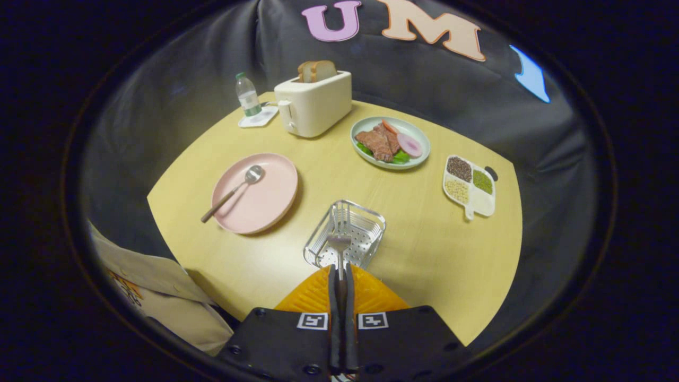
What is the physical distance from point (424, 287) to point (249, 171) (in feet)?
1.494

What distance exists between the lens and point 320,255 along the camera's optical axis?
28.1cm

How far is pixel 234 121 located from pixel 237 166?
354 mm

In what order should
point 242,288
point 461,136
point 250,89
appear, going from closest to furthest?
1. point 242,288
2. point 250,89
3. point 461,136

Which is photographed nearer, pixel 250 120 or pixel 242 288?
pixel 242 288

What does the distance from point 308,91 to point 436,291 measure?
1.701ft

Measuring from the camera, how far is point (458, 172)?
1.142 feet

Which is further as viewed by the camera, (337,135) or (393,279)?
(337,135)

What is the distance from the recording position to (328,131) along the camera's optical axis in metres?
0.451

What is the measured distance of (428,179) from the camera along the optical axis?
1.186 feet

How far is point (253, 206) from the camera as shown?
0.329 meters

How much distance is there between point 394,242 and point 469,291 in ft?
0.706

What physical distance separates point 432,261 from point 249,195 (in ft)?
1.327

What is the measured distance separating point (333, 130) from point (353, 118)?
92 millimetres

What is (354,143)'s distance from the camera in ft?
1.239

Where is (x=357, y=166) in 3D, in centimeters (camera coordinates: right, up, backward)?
(3.2, 8.1, -38.5)

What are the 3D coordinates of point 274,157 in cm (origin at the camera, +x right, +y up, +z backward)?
(-15.9, 10.7, -36.9)

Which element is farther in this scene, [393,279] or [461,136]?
[461,136]

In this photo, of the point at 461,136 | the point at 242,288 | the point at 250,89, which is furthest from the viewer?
the point at 461,136

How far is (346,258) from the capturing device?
0.919 ft

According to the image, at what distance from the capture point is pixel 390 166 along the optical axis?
1.152 ft

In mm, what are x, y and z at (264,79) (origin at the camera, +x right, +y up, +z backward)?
(-445, 760, -674)

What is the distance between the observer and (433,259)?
0.895ft
